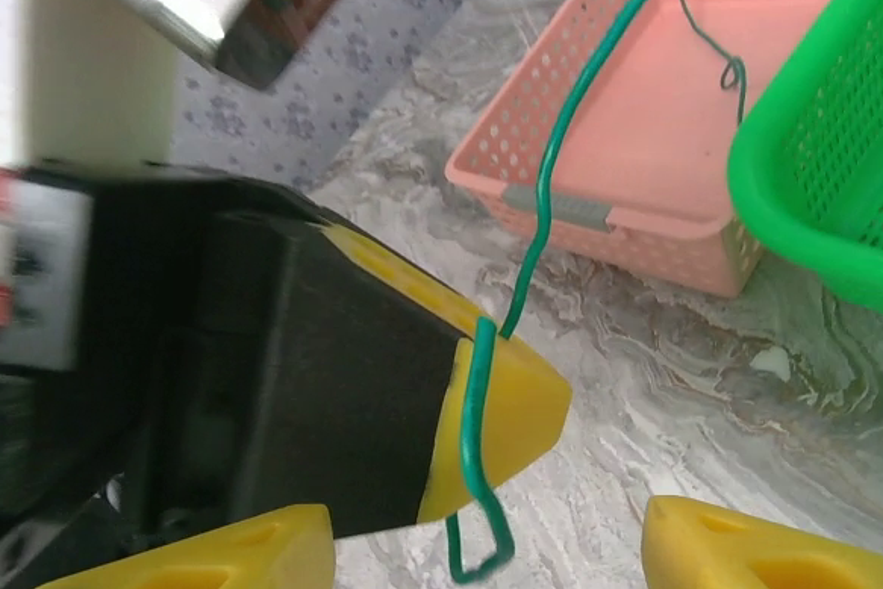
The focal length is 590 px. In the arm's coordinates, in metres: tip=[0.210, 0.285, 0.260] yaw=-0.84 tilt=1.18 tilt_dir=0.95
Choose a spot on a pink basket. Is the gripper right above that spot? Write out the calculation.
Pink basket: at (676, 246)
Going straight down, the gripper lands: below the picture
Gap right in the picture ≈ 0.031 m
Gap up in the picture ≈ 0.199 m
Picture right, in the arm's axes = (cos(yaw), sin(yaw)) = (cos(-0.84), sin(-0.84)) = (0.667, -0.745)
Picture up, in the arm's axes = (-sin(yaw), cos(yaw)) = (0.745, 0.667)
Move = gap right · picture right + gap up · picture up = 0.031 · (0.667, -0.745) + 0.199 · (0.745, 0.667) = (0.169, 0.110) m
New position = tip + move = (0.210, 0.285) + (0.169, 0.110) = (0.379, 0.395) m
Length of the move = √(0.169² + 0.110²) = 0.202 m
Lined up (within 0.02 m)? 0.202 ≥ 0.02, so no
